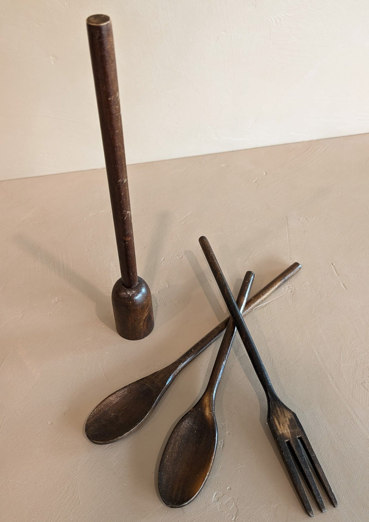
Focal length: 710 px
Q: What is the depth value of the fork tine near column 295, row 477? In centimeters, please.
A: ~59.4 centimeters
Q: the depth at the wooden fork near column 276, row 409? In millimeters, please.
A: ~630 millimeters
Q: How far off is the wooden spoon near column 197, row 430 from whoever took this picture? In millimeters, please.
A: ~624 millimeters
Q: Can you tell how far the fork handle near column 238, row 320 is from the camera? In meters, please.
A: ~0.683 meters
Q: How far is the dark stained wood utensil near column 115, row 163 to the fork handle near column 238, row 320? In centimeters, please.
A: ~20.3 centimeters
